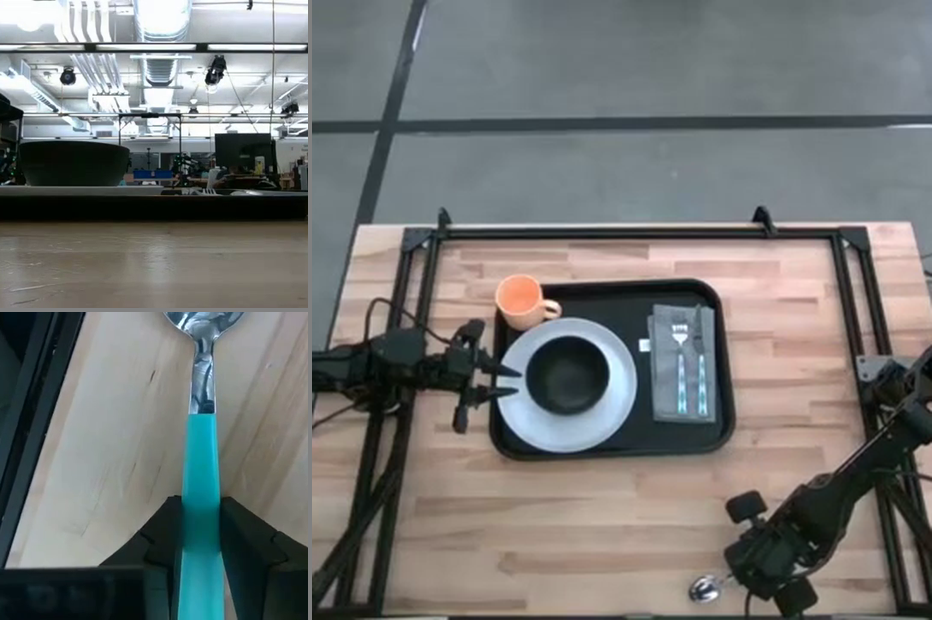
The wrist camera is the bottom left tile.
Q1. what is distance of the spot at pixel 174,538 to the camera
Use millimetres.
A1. 72 millimetres.

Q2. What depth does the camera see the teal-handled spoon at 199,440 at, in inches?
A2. 3.6 inches.

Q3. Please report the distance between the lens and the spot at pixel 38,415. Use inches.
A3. 4.7 inches.

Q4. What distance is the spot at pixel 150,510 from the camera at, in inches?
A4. 4.4 inches.

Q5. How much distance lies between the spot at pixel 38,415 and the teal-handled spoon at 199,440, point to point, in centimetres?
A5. 6.9 centimetres.

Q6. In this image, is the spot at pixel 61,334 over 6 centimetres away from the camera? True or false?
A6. True.

